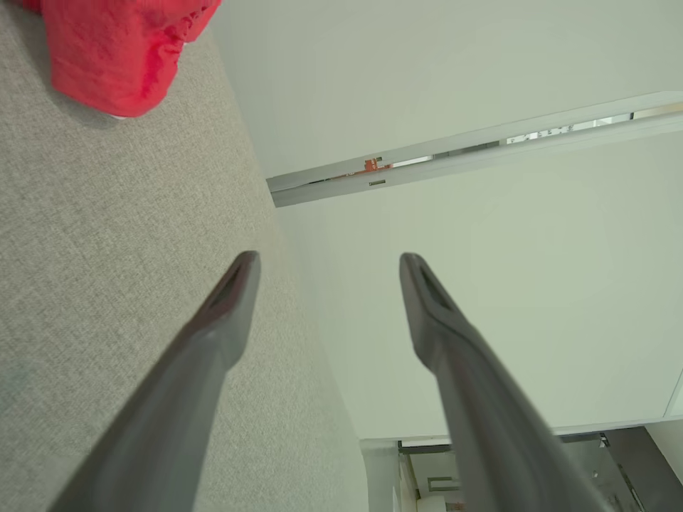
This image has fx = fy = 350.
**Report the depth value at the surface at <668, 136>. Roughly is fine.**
0.65 meters

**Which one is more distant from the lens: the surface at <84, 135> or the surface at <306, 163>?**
the surface at <306, 163>

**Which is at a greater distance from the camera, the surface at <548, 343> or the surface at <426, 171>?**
the surface at <548, 343>

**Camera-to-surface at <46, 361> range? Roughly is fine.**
0.13 meters

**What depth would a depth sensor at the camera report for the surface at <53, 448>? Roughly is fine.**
0.13 meters

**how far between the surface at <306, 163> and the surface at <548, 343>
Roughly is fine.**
0.76 meters

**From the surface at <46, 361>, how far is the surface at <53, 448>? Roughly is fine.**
0.04 meters

